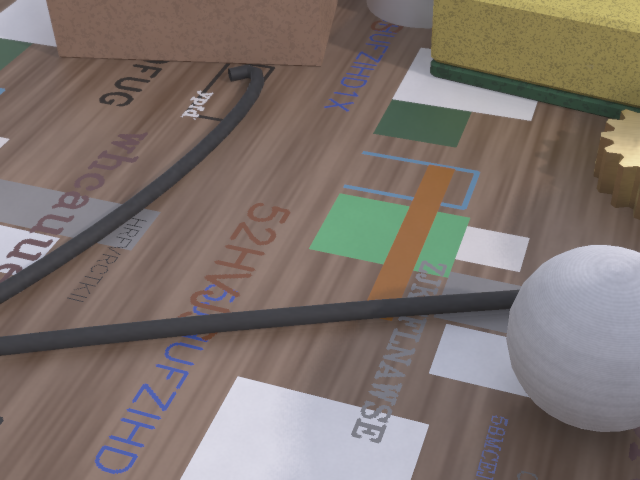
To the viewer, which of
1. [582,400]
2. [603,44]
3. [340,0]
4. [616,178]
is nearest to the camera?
[582,400]

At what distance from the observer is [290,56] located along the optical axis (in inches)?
14.17

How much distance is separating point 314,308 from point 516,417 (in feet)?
0.196

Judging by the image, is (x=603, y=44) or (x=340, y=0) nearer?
(x=603, y=44)

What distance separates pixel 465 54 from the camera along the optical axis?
34.0 cm

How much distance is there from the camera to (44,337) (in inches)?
9.72

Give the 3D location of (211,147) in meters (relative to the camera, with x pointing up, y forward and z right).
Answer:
(0.031, 0.316, -0.036)

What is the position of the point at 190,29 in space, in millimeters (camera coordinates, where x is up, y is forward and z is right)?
(80, 358, -49)

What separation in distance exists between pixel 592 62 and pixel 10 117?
20.6 cm

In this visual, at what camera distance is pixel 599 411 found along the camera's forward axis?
203mm

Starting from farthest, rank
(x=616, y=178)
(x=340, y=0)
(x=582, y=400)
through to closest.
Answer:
(x=340, y=0), (x=616, y=178), (x=582, y=400)

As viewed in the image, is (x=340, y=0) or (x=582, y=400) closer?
(x=582, y=400)

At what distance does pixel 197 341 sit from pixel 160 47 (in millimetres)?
155

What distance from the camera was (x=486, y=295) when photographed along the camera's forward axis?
254 mm

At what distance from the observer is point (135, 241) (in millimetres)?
284

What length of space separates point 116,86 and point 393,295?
0.503 feet

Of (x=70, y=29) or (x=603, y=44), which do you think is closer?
(x=603, y=44)

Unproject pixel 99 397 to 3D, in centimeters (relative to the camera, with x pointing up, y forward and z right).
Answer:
(-4.0, 23.7, -5.5)

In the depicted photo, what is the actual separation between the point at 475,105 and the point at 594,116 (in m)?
0.041

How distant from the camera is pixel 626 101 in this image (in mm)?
320

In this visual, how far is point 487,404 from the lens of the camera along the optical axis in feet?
0.759

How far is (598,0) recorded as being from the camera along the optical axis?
0.318 m

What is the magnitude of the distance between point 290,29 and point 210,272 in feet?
0.397
